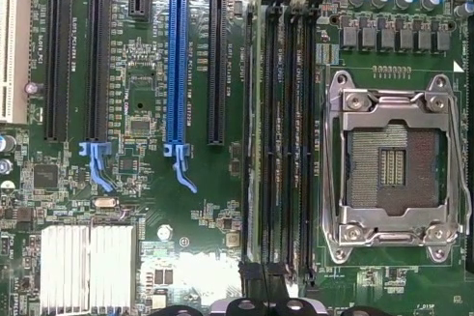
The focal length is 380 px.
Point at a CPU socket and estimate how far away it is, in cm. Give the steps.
Pixel: (389, 159)
Opposite edges: (396, 91), (396, 245)
Apparent size = 245 − 91 = 154 px
Real size ≈ 8.4 cm
Distance from the camera = focal length × real size ÷ apparent size = 380 × 8.4 ÷ 154 = 20.7 cm
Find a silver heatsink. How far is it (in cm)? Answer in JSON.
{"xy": [86, 269], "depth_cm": 19.1}
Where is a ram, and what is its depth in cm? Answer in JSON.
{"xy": [253, 130], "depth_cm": 20.4}
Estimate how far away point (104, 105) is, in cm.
20.0
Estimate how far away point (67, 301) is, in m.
0.189
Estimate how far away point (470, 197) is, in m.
0.210
